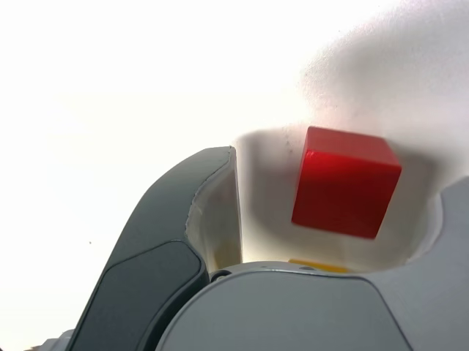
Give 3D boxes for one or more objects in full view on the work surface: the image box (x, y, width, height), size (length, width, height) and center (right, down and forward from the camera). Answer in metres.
- red cube: [292, 127, 110, 111]; [0.040, 0.039, 0.040]; [0.053, 0.000, 0.146] m

